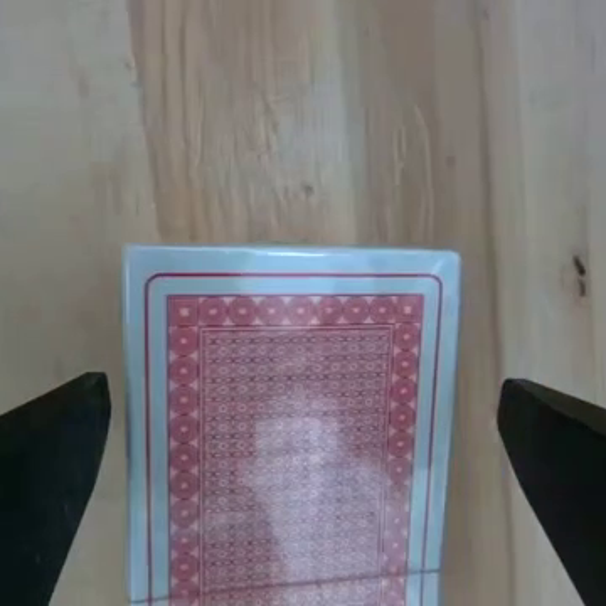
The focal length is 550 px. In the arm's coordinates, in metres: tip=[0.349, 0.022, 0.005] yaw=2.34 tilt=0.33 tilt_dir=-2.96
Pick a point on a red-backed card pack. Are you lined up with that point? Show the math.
Red-backed card pack: pixel (290, 428)
Spot straight below the gripper: (310, 398)
Offset right in the picture ≈ -0.003 m
Offset up in the picture ≈ -0.006 m
Picture right, in the arm's axes = (cos(yaw), sin(yaw)) = (cos(2.34), sin(2.34)) = (-0.696, 0.718)
Picture up, in the arm's axes = (-sin(yaw), cos(yaw)) = (-0.718, -0.696)
Move = offset right × picture right + offset up × picture up = -0.003 × (-0.696, 0.718) + (-0.006) × (-0.718, -0.696) = (0.006, 0.002) m
Goal = tip + move = (0.349, 0.022) + (0.006, 0.002) = (0.355, 0.024) m
Distance to move = √(0.006² + 0.002²) = 0.006 m
Lined up (within 0.02 m)? 0.006 < 0.02, so yes
